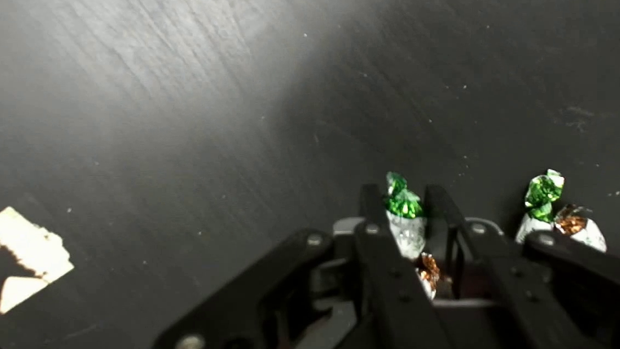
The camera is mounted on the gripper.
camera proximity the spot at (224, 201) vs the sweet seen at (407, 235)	the sweet seen at (407, 235)
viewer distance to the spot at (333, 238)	129mm
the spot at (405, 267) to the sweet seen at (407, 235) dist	66mm
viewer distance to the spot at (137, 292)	247mm
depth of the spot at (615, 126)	187mm
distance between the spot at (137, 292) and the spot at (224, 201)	84mm
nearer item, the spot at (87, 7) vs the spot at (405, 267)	the spot at (405, 267)
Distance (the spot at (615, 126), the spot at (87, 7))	257mm
